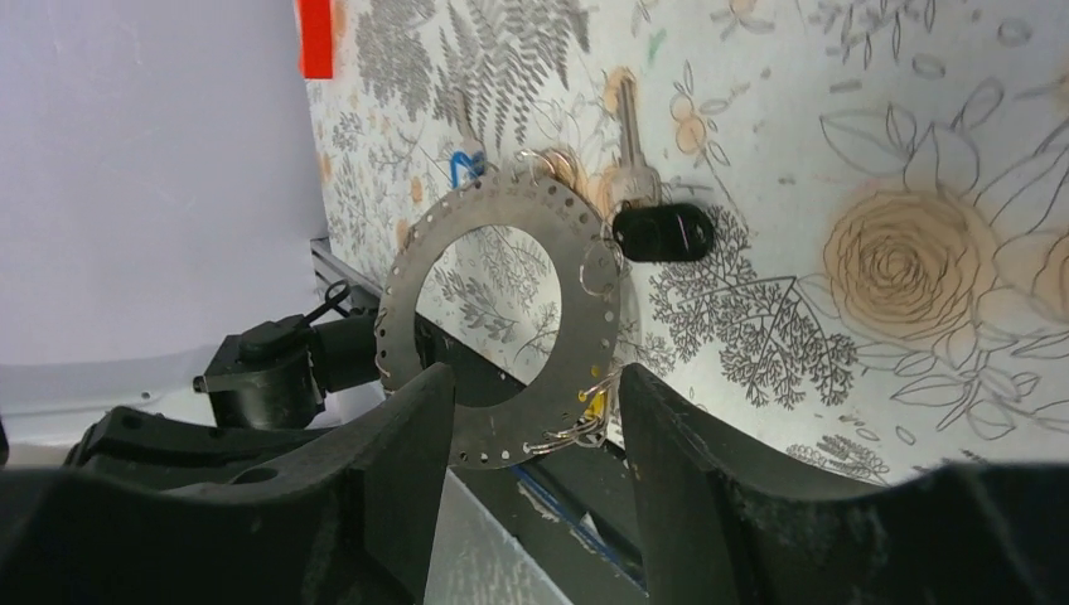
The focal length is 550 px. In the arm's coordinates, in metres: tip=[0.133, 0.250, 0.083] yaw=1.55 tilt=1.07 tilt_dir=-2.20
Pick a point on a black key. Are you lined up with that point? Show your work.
Black key: at (662, 233)
Spot straight below the gripper: (725, 317)
Offset right in the image ≈ -0.025 m
Offset up in the image ≈ 0.026 m
Image right, in the arm's axes = (cos(yaw), sin(yaw)) = (cos(1.55), sin(1.55)) = (0.021, 1.000)
Image up, in the arm's axes = (-sin(yaw), cos(yaw)) = (-1.000, 0.021)
Move = offset right × image right + offset up × image up = -0.025 × (0.021, 1.000) + 0.026 × (-1.000, 0.021) = (-0.027, -0.024) m
Goal = tip + move = (0.133, 0.250) + (-0.027, -0.024) = (0.106, 0.226) m
Distance to move = √((-0.027)² + (-0.024)²) = 0.036 m
Lined up (within 0.02 m)? 0.036 ≥ 0.02, so no
